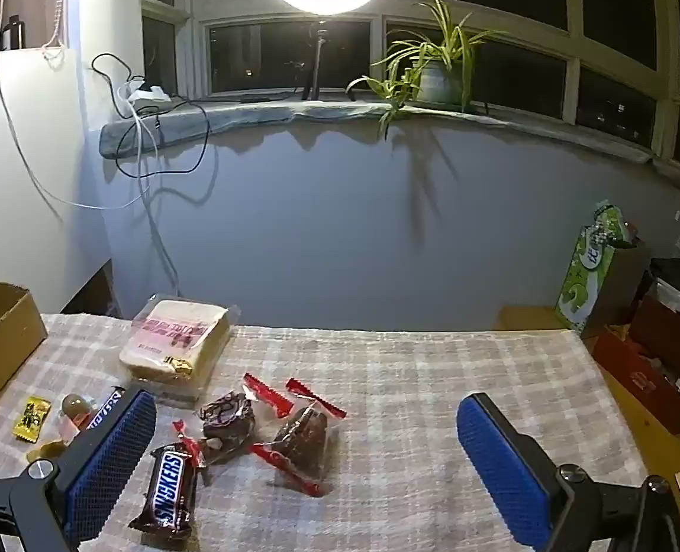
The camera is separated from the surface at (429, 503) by 21.0 centimeters.
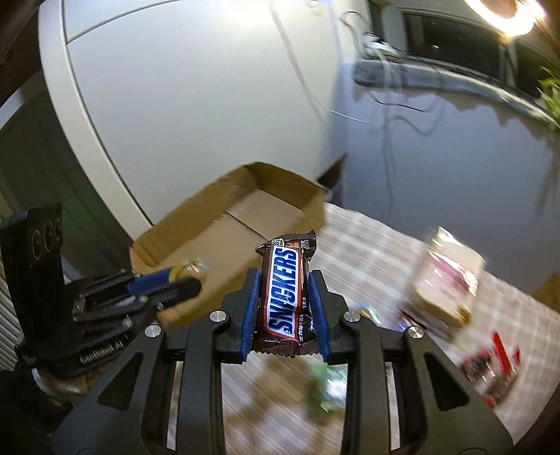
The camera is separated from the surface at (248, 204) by 37.1 centimeters.
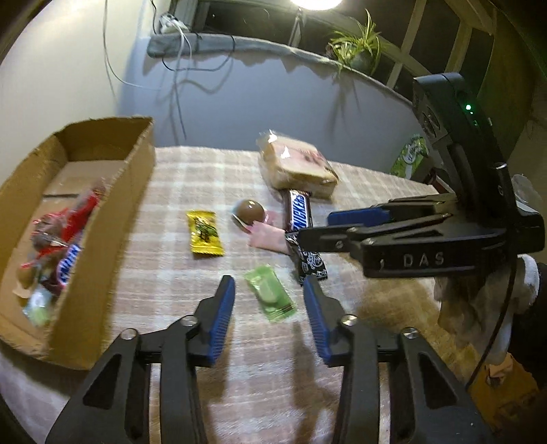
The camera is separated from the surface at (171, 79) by 46.4 centimeters.
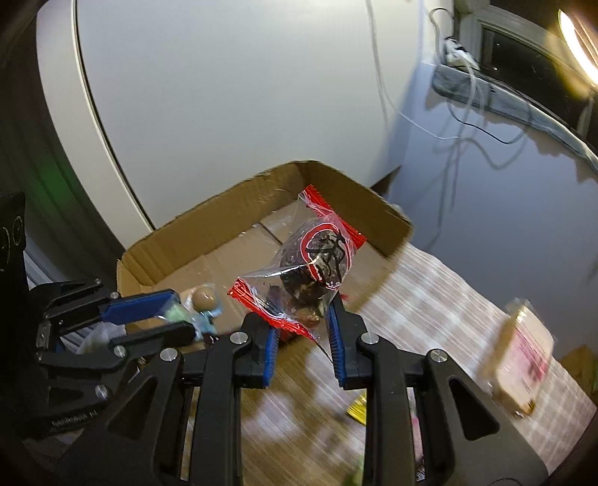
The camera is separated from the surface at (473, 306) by 19.2 centimeters.
